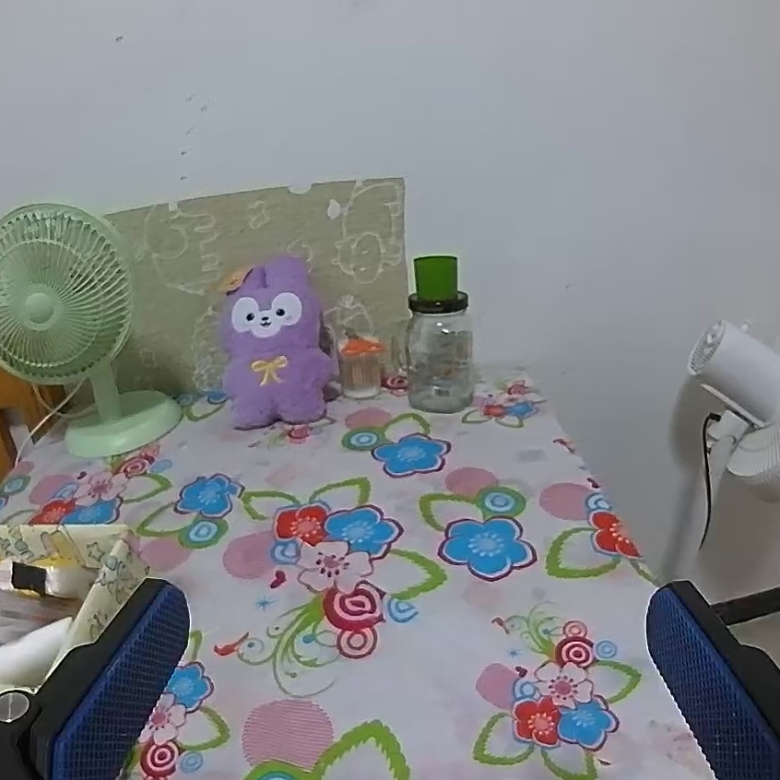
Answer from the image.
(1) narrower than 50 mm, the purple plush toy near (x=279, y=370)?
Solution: no
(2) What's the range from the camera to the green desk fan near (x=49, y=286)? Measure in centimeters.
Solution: approximately 50.5 cm
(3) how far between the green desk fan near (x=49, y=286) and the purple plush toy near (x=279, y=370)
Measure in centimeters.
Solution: approximately 29.4 cm
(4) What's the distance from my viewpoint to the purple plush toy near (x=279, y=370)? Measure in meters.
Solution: approximately 0.669 m
